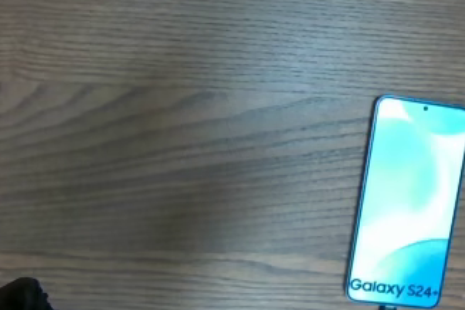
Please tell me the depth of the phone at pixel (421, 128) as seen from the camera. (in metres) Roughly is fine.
The depth is 0.34 metres.
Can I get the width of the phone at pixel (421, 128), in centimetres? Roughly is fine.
Somewhere near 8 centimetres.
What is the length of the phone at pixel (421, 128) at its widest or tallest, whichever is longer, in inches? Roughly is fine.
Probably 6 inches.
